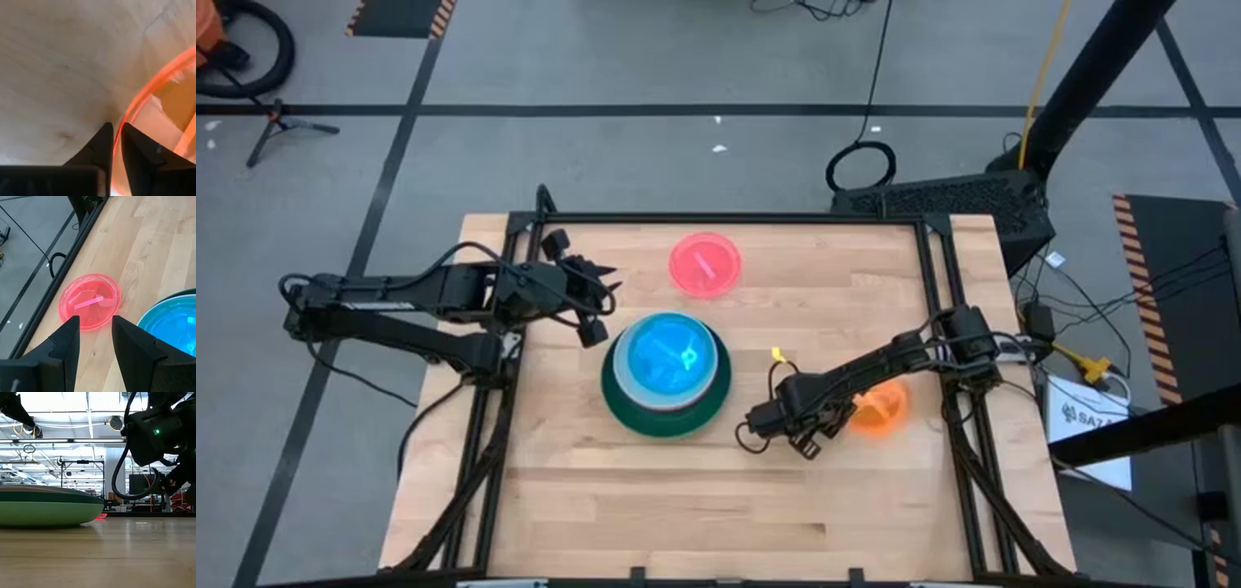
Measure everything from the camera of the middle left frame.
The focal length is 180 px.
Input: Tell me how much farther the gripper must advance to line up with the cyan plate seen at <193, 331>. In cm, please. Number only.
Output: 15.2
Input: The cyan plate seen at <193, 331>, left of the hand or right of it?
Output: right
